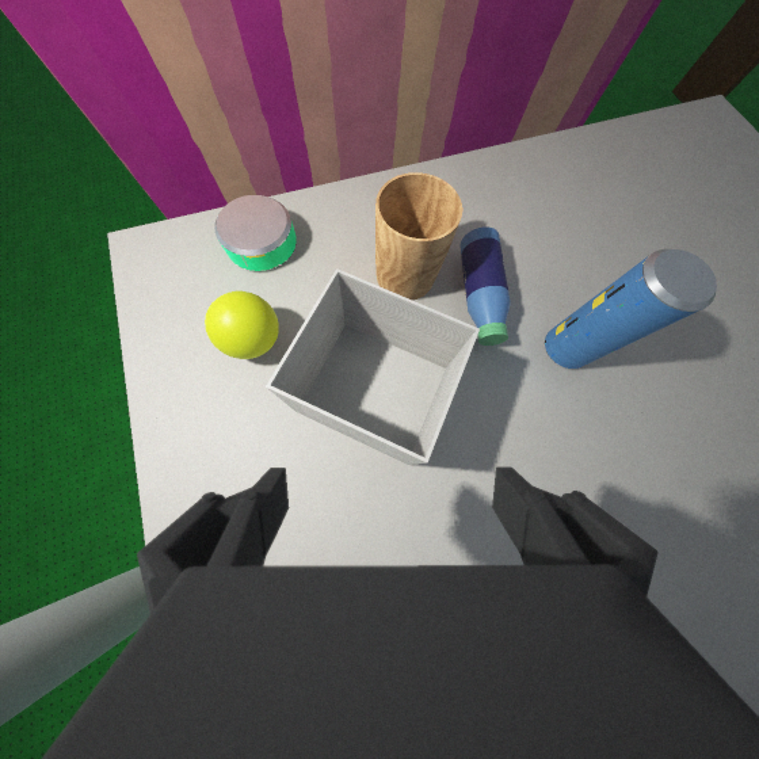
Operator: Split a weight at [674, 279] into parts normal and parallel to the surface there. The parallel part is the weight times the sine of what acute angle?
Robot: Approx. 0°
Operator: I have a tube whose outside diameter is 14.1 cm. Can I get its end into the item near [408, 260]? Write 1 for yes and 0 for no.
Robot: 0
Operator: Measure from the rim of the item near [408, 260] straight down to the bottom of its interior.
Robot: Approx. 9.7 cm
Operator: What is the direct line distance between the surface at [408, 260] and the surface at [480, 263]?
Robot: Approx. 9.3 cm
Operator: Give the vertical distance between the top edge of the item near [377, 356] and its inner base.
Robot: Approx. 9.4 cm
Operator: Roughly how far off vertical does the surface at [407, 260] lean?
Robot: Approx. 1°
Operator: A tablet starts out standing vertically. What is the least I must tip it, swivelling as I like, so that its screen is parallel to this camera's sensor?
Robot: Approx. 73°
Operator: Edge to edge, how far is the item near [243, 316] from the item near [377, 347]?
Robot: Approx. 4.6 cm
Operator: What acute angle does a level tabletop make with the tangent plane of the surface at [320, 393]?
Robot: Approx. 0°
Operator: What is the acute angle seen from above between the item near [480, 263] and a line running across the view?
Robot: Approx. 89°
